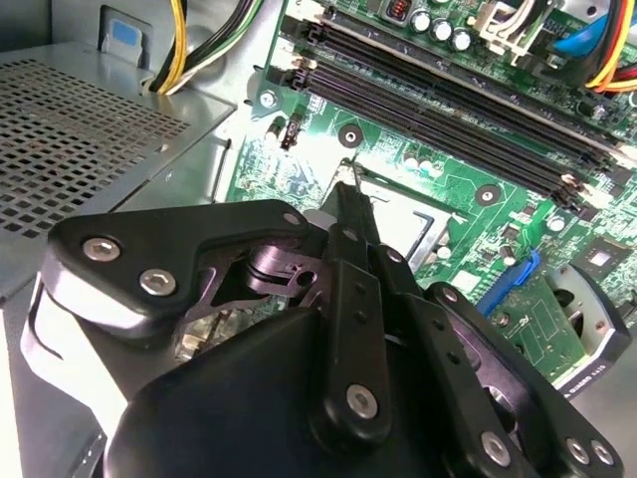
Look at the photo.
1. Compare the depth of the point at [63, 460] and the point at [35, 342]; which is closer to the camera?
the point at [35, 342]
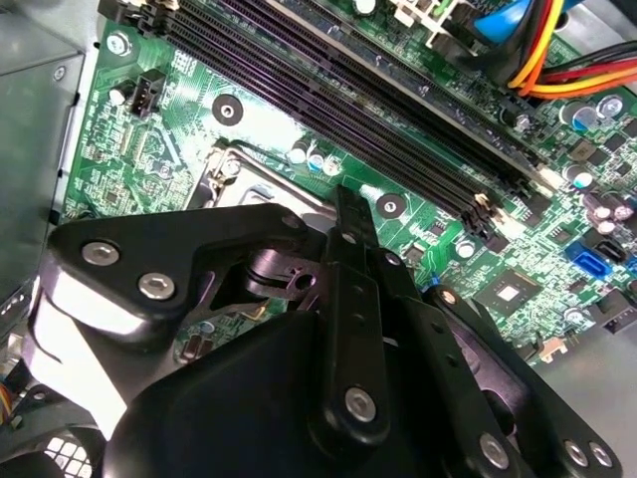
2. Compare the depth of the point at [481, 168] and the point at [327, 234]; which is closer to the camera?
the point at [327, 234]
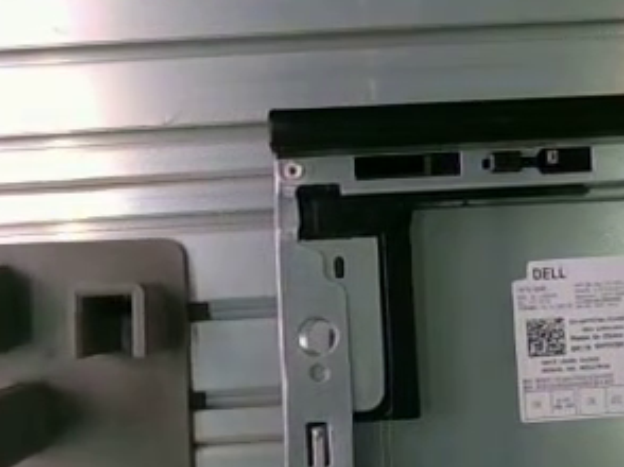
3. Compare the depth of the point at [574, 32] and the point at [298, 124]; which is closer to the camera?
the point at [298, 124]
